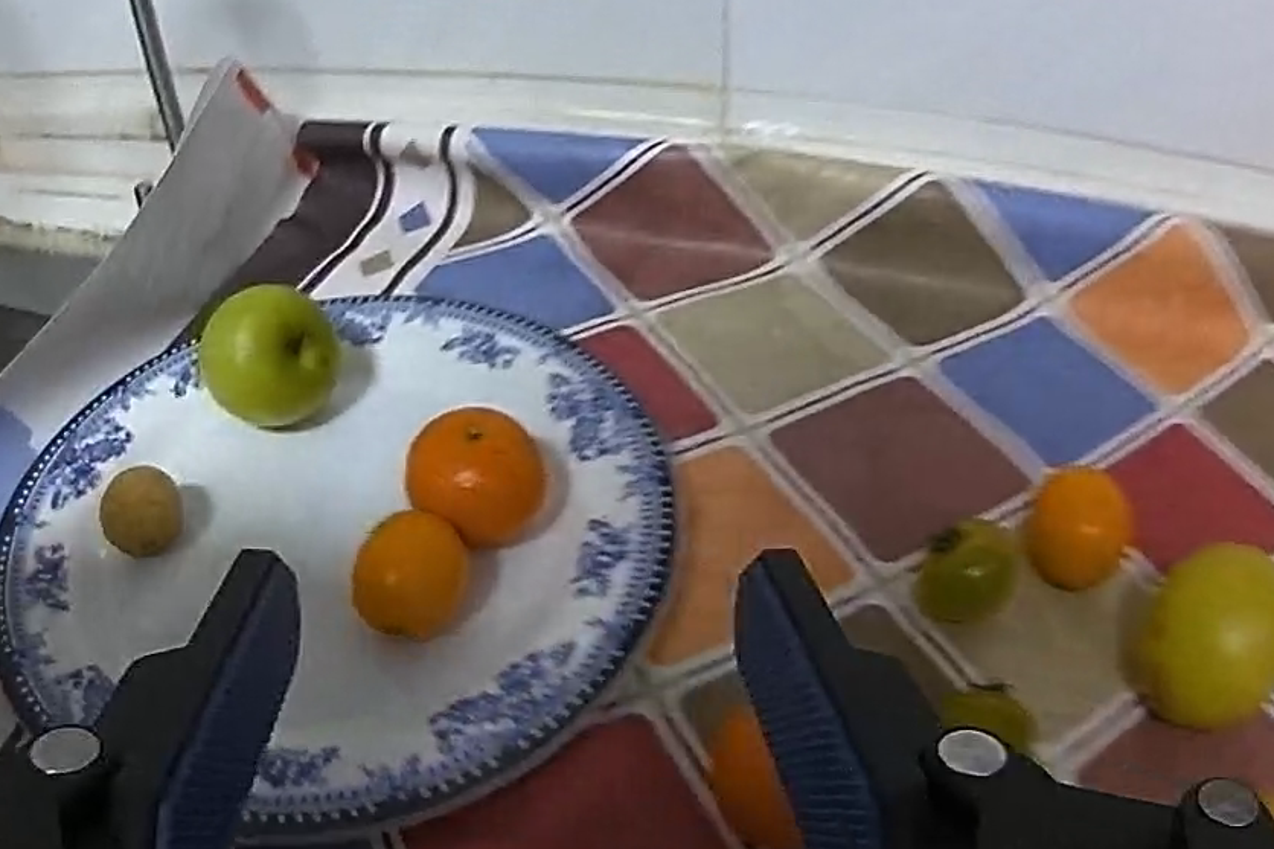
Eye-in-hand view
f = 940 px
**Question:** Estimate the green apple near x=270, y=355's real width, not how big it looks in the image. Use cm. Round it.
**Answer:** 5

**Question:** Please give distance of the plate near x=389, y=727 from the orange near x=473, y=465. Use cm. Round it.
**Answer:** 8

